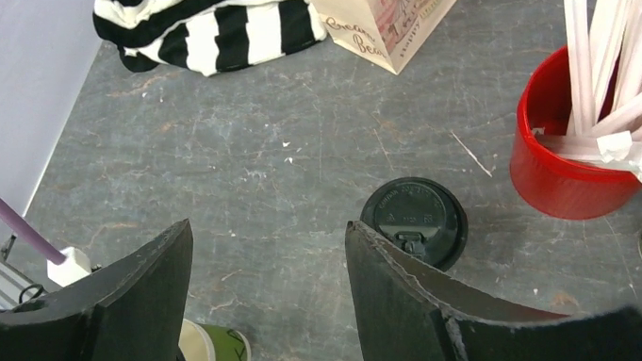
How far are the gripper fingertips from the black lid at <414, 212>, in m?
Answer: ~0.232 m
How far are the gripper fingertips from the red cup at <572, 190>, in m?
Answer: ~0.282 m
